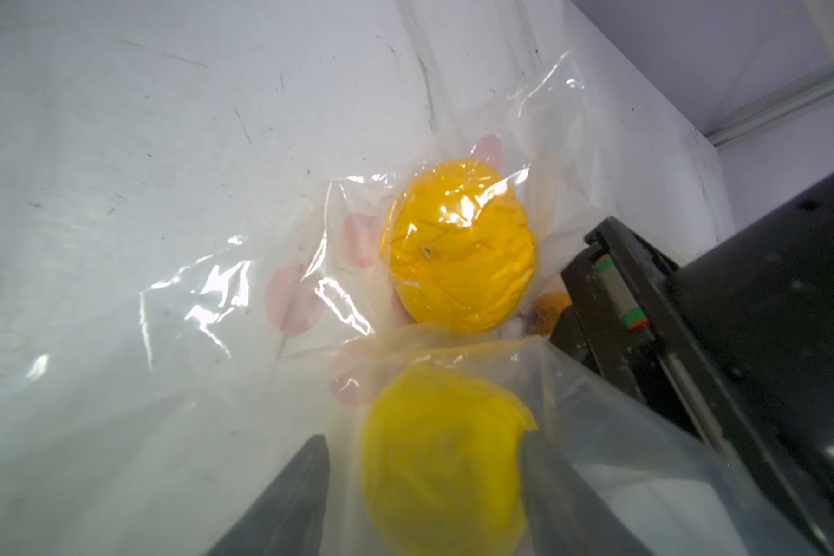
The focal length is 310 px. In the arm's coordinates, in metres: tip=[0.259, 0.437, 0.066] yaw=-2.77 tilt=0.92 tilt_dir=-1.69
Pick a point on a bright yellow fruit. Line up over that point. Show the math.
Bright yellow fruit: at (460, 250)
Going straight down, the gripper lands at: (364, 430)
Offset right in the image: about 0.018 m
Offset up in the image: about 0.066 m
Image right, in the arm's axes = (cos(yaw), sin(yaw)) = (cos(-2.77), sin(-2.77)) = (-0.932, -0.363)
Image up, in the arm's axes = (-sin(yaw), cos(yaw)) = (0.363, -0.932)
Move = offset right * image right + offset up * image up = 0.018 * (-0.932, -0.363) + 0.066 * (0.363, -0.932) = (0.007, -0.068) m
New position = tip + move = (0.259, 0.437) + (0.007, -0.068) = (0.266, 0.369) m
Distance to move = sqrt(0.007^2 + (-0.068)^2) = 0.068 m
Lined up before moving (within 0.02 m)? 0.068 >= 0.02, so no
